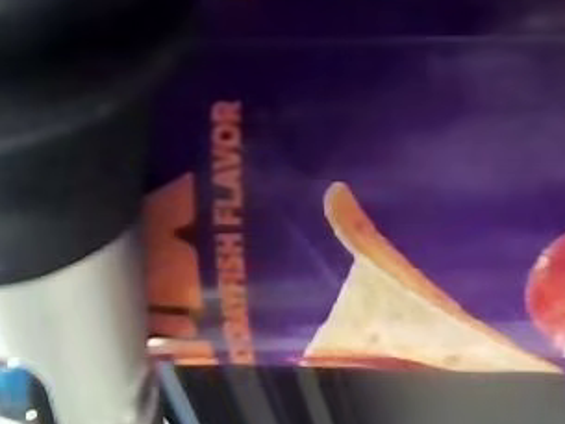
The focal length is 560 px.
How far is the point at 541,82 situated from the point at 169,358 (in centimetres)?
6.7

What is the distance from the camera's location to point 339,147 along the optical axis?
72 mm

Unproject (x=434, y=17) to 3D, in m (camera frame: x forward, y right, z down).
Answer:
(0.073, 0.020, -0.026)

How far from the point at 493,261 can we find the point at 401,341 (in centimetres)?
1.8

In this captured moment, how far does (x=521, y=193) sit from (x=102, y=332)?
56mm

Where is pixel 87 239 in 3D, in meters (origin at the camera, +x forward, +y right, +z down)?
(0.063, -0.022, 0.003)

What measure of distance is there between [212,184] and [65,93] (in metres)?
0.026

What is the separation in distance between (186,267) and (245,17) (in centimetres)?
3.5

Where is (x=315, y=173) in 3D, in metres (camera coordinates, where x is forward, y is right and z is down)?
(0.073, 0.004, -0.005)

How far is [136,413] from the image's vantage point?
8.2 cm

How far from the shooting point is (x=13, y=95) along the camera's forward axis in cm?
4.9

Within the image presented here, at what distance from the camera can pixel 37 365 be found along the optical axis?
0.070m

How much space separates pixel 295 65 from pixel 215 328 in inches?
1.58

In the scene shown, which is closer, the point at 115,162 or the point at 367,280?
the point at 115,162

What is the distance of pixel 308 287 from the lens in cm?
8.0

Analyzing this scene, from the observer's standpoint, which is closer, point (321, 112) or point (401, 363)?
point (321, 112)

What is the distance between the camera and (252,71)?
7.1cm

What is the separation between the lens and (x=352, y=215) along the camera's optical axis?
0.075 metres

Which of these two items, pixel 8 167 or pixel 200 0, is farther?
pixel 200 0

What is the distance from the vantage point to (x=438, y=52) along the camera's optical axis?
0.236ft

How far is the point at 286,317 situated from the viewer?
8.3 centimetres
